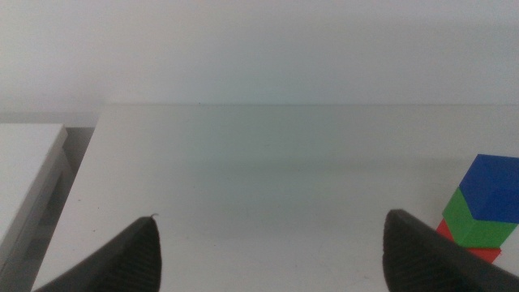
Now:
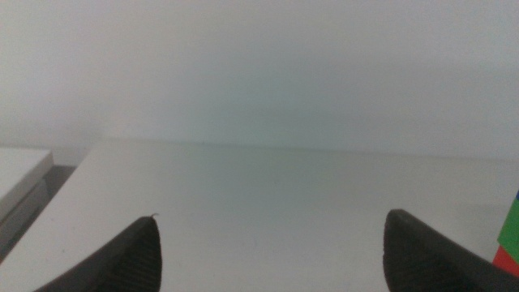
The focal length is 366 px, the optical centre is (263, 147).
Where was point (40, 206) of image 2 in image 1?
[64, 176]
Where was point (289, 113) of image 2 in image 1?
[280, 74]
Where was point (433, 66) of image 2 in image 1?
[420, 23]
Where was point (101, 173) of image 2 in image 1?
[113, 146]
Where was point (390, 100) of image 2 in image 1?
[377, 57]
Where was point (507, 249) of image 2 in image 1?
[452, 224]
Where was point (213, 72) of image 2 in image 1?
[204, 41]
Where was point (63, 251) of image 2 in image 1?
[94, 229]
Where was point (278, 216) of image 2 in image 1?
[270, 184]
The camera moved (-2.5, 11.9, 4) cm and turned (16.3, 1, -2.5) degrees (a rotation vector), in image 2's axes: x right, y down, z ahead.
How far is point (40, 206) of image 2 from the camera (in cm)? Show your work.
Match in image 1: (64, 176)
Lens distortion: small
With the camera's turn undone = (64, 176) rotated by (-16.3, -1, 2.5) degrees = (39, 277)
Disparity in y = 277 - 206 = 71 px
Pixels from centre = 277 - 147 = 130 px
Depth = (focal length * move down - pixels from centre * move ahead) / disparity = (366 * 11.9 - 130 * 4) / 71 = (4355.4 - 520) / 71 = 3835.4 / 71 = 54.0 cm
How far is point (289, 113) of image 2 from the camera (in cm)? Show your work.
Match in image 1: (280, 74)
Lens distortion: small
With the camera's turn undone = (280, 74) rotated by (-16.3, -1, 2.5) degrees = (274, 180)
Disparity in y = 180 - 113 = 67 px
Pixels from centre = 180 - 147 = 33 px
Depth = (focal length * move down - pixels from centre * move ahead) / disparity = (366 * 11.9 - 33 * 4) / 67 = (4355.4 - 132) / 67 = 4223.4 / 67 = 63.0 cm
